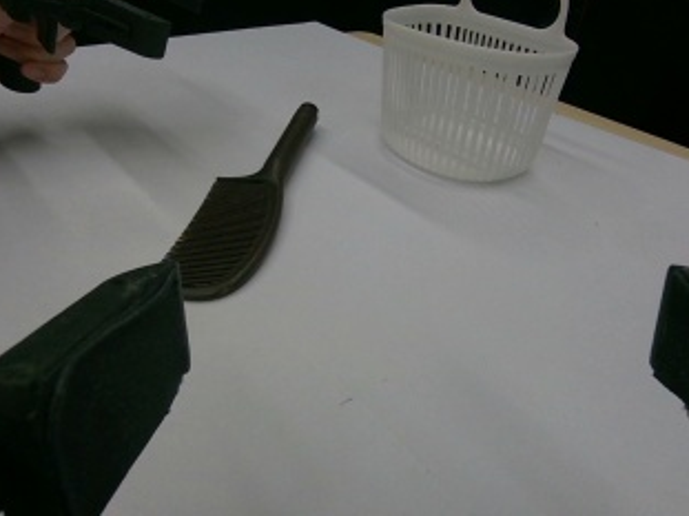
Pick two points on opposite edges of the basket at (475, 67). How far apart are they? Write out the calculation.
Actual size ≈ 12.2 cm
Opposite edges: (384, 83), (561, 83)
Size in pixels = 561 - 384 = 177 px
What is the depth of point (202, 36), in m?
0.611
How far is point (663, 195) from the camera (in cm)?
36.2
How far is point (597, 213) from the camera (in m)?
0.332
